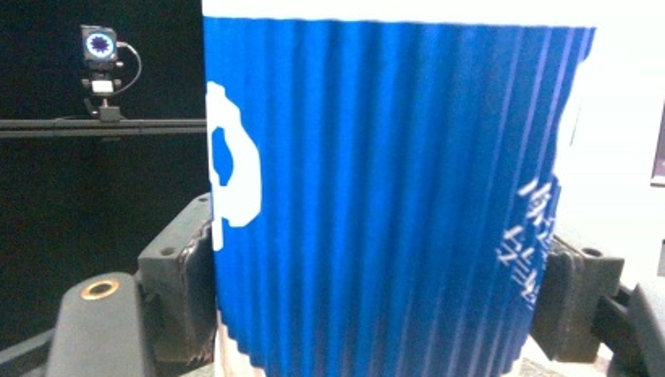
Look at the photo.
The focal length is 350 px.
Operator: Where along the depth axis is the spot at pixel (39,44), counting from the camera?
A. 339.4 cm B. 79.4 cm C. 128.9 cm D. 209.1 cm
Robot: B
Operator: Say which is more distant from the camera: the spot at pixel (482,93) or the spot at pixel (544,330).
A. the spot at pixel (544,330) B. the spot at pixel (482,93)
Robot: A
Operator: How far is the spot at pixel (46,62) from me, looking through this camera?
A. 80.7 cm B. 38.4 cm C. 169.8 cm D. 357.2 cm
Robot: A
